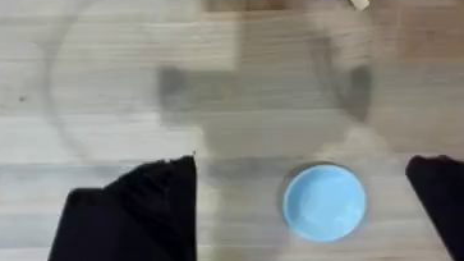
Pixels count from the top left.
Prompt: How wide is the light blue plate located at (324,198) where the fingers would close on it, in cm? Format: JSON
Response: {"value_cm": 7.9}

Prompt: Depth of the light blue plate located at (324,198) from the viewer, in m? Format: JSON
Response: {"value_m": 0.456}

